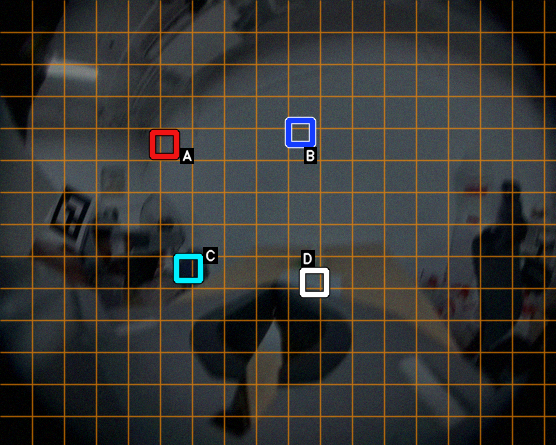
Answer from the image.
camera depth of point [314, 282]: 44.4 cm
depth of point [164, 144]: 162.7 cm
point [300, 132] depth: 87.4 cm
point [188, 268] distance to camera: 100.2 cm
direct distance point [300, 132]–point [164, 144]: 225.8 cm
